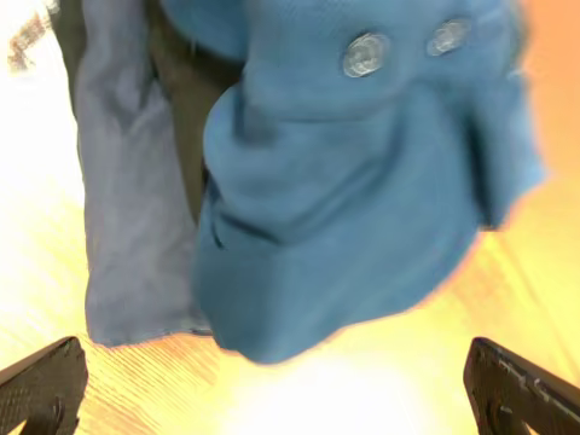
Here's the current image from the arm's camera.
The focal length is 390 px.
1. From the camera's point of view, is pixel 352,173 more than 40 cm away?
No.
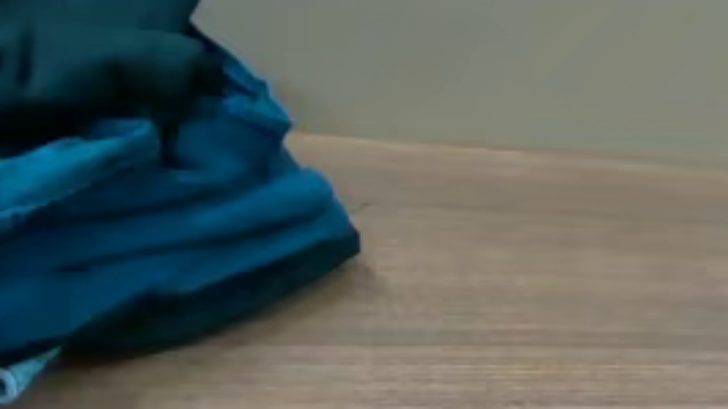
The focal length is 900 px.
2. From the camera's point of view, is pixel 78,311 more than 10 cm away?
Yes.
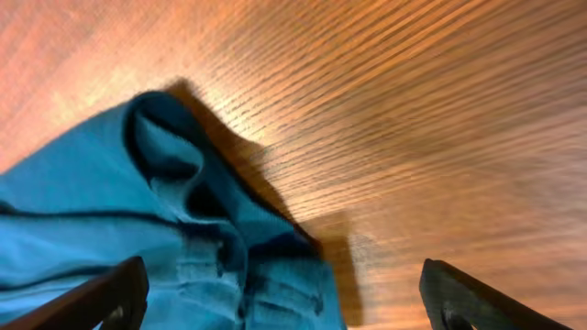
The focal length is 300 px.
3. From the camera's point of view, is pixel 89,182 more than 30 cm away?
No.
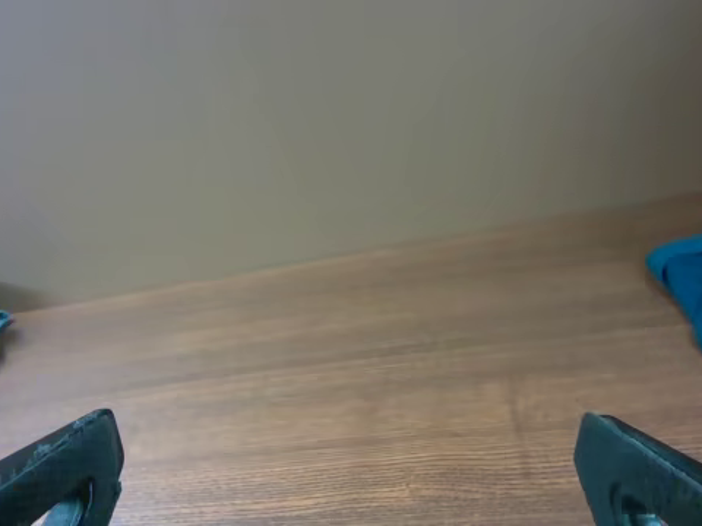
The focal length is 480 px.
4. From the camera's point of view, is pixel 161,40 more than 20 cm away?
Yes.
